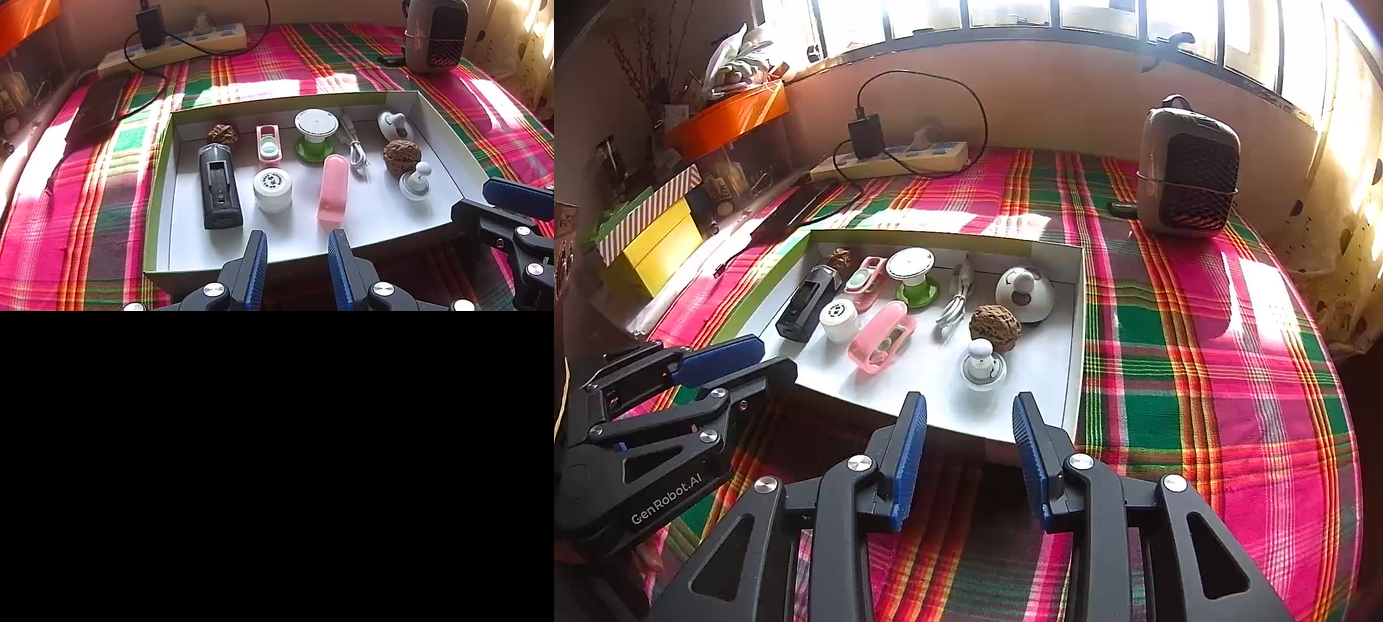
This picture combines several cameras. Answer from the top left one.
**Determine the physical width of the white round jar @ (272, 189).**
approx. 26 millimetres

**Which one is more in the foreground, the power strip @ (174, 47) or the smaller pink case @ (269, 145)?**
the smaller pink case

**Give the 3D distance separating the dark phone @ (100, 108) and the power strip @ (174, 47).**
approx. 158 millimetres

